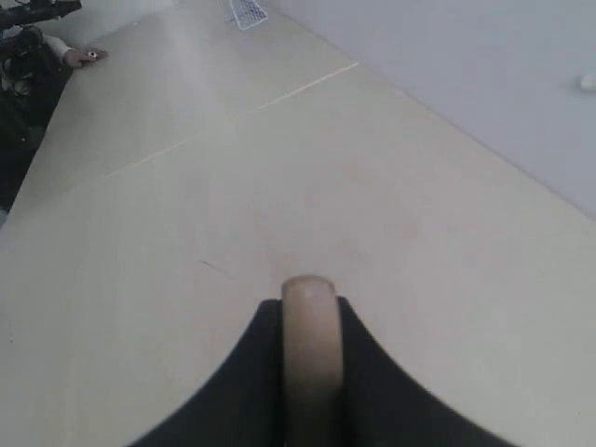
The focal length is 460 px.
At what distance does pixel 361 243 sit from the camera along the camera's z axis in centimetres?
49.8

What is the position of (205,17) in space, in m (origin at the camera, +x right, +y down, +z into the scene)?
(-0.303, -0.630, 1.538)

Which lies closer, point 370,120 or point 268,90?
point 370,120

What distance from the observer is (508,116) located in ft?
1.539

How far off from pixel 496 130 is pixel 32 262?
2.148 ft

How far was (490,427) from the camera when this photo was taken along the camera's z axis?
12.80 inches

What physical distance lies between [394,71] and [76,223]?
548 mm

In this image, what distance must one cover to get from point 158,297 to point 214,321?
0.094 m

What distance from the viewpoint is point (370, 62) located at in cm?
78.4

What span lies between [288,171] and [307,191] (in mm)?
63

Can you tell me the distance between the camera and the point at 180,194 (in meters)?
0.699

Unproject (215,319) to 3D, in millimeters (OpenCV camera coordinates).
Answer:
(-84, 118, 477)

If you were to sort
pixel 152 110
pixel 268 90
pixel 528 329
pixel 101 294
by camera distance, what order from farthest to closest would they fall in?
pixel 152 110 > pixel 268 90 > pixel 101 294 > pixel 528 329

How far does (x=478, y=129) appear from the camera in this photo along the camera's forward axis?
1.773ft

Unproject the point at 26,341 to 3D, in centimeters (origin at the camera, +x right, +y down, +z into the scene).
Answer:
(-31.9, 15.9, 54.8)

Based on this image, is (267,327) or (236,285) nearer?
(267,327)

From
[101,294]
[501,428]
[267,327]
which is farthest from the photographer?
[101,294]

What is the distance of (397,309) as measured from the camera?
0.421 m

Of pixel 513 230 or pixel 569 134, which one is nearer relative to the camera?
pixel 569 134

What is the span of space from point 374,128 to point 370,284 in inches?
11.57

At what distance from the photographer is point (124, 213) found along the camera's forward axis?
0.709 m

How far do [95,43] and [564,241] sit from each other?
1.782m

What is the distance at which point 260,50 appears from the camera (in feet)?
3.604
